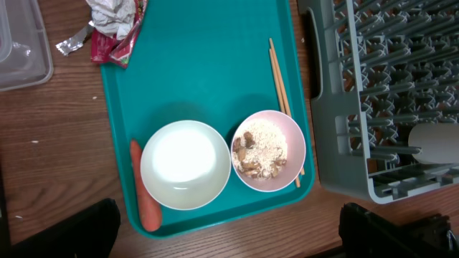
### Tell me if the gripper is on the right or left side of the pale pink bowl at <277, 183> as shown in the photo.
left

### In this view, are the fingertips located to the left of the carrot at <150, 214>? Yes or no?
no

